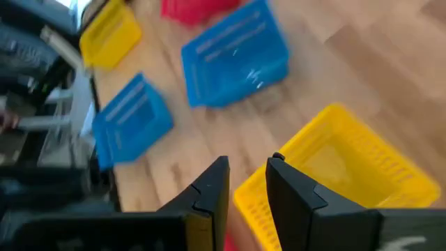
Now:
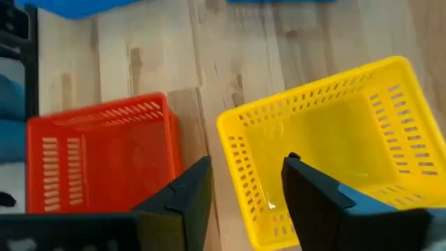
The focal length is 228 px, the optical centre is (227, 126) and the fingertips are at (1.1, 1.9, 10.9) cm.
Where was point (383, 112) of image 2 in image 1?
[355, 141]
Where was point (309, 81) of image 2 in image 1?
[292, 135]
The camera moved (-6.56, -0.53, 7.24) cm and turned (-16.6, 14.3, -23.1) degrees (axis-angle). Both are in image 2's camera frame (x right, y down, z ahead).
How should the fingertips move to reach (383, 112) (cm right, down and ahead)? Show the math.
Same point in image 1: (355, 141)
Lens distortion: small
With the camera's turn undone = (355, 141) rotated by (16.6, -14.3, 23.1) degrees = (287, 111)
Shift in x = 287 - 383 = -96 px
Pixels from centre = 287 - 227 = 60 px
Depth = (focal length * move right - pixels from centre * move ahead) / shift = (228 * (-6.56) - 60 * 7.24) / (-96) = (-1495.68 - 434.4) / (-96) = -1930.08 / (-96) = 20.1 cm
Right of the camera ~ 14.0 cm
Down from the camera ~ -1.2 cm
From the fingertips = (right, down, depth) - fingertips = (14.0, -1.2, 20.1) - (1.1, 1.9, 10.9) = (12.9, -3.1, 9.2) cm
Is that point where the fingertips would close? no
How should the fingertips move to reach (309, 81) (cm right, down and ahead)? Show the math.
Same point in image 1: (292, 135)
Lens distortion: small
With the camera's turn undone = (292, 135) rotated by (16.6, -14.3, 23.1) degrees = (240, 84)
Shift in x = 240 - 309 = -69 px
Pixels from centre = 240 - 227 = 13 px
Depth = (focal length * move right - pixels from centre * move ahead) / shift = (228 * (-6.56) - 13 * 7.24) / (-69) = (-1495.68 - 94.12) / (-69) = -1589.8 / (-69) = 23.0 cm
Right of the camera = (x - centre x) * depth / focal length = (309 - 227) * 23.0 / 228 = 8.3 cm
Down from the camera = (y - centre y) * depth / focal length = (81 - 126) * 23.0 / 228 = -4.5 cm
From the fingertips = (right, down, depth) - fingertips = (8.3, -4.5, 23.0) - (1.1, 1.9, 10.9) = (7.2, -6.4, 12.1) cm
Is that point where the fingertips would close? no
